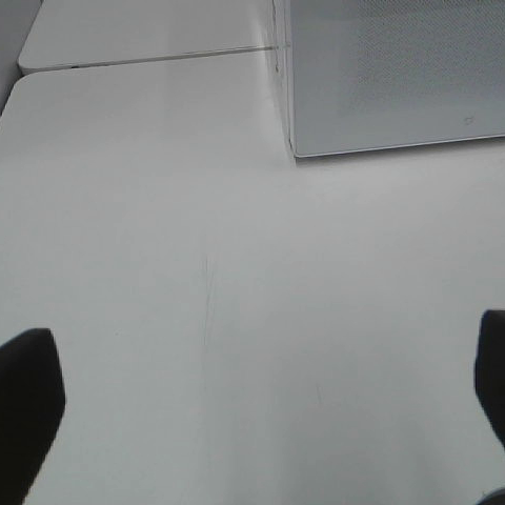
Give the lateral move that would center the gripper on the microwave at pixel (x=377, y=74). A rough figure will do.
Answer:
Right by 95 millimetres
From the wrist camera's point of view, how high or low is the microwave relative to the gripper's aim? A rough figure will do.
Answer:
Up by 39 millimetres
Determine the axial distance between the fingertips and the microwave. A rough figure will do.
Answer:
Around 357 millimetres
